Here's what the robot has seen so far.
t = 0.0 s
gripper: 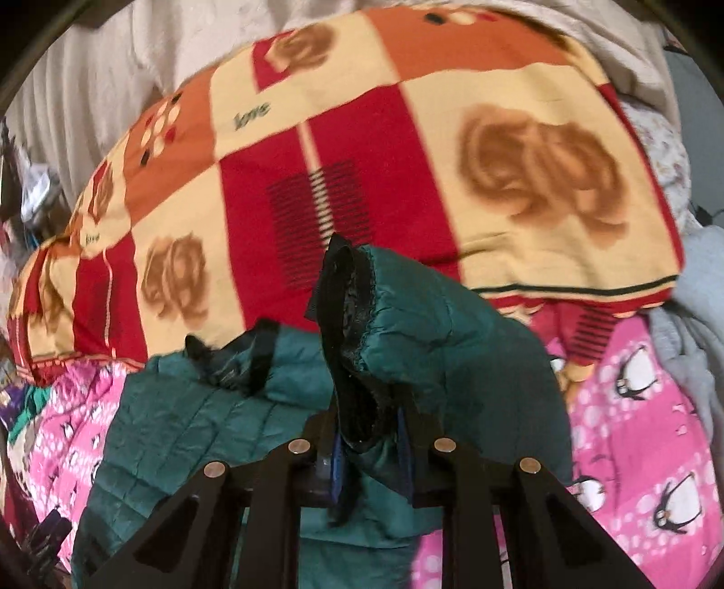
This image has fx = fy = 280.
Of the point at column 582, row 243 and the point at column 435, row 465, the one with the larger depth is the point at column 582, row 243.
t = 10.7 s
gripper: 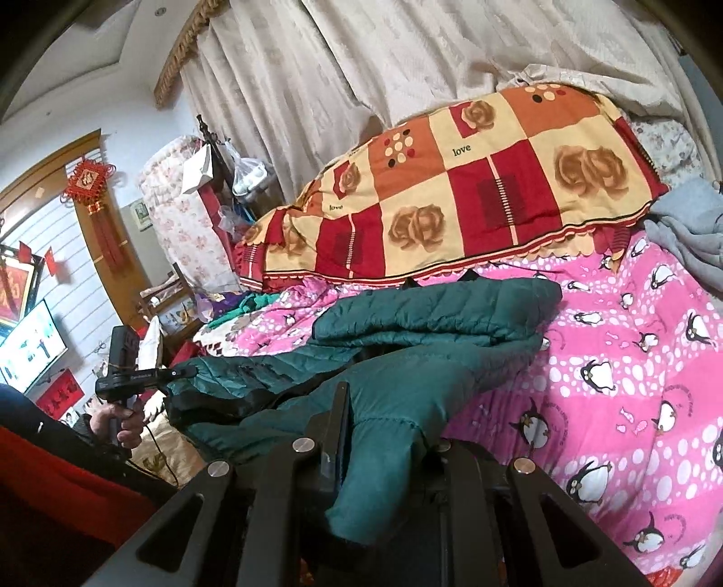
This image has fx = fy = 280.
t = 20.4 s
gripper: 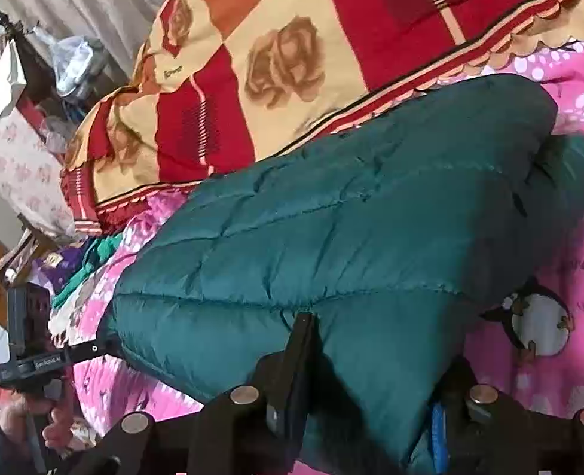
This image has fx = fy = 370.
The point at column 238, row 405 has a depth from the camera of 77mm.
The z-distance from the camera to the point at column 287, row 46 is 542mm.
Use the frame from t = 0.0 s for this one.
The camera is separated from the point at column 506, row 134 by 232mm.
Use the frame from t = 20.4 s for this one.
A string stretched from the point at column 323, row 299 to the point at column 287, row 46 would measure 527mm.
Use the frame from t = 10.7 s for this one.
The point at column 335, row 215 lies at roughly 1028mm from the camera.
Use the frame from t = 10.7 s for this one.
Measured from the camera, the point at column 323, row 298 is 993mm away.
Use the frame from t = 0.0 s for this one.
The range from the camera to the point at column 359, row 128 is 276mm.
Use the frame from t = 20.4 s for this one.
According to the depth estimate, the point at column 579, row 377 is 108mm from the camera.
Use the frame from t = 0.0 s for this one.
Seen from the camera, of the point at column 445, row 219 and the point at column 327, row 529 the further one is the point at column 445, row 219.
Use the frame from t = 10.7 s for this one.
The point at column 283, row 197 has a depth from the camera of 1502mm.
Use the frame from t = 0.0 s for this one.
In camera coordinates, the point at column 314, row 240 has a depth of 311mm.
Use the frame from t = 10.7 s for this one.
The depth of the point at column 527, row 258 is 587mm.
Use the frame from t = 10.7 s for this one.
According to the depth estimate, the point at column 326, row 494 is 69mm from the camera.
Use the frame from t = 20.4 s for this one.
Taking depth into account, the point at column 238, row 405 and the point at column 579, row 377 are 132mm apart.
